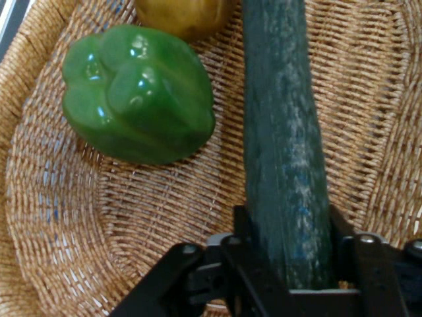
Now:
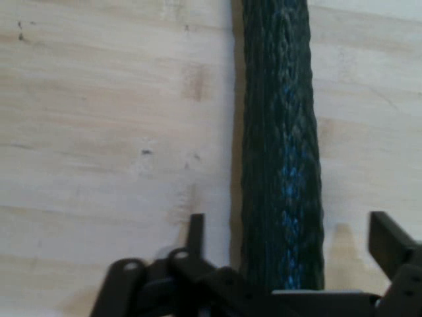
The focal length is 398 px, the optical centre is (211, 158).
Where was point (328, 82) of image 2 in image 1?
out of view
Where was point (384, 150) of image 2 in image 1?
out of view
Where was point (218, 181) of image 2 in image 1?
out of view
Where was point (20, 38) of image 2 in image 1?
out of view
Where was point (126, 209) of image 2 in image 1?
out of view
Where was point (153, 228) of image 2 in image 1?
out of view
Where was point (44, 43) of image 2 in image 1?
out of view
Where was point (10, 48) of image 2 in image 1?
out of view
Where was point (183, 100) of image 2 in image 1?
out of view
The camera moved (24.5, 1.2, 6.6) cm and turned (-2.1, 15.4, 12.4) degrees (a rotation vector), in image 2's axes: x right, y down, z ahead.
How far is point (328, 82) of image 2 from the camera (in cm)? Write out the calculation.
In image 1: out of view, so can't triangulate
Depth by eye ~ 23.8 cm
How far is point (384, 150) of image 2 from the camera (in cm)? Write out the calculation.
In image 1: out of view, so can't triangulate
Depth by eye ~ 22.9 cm
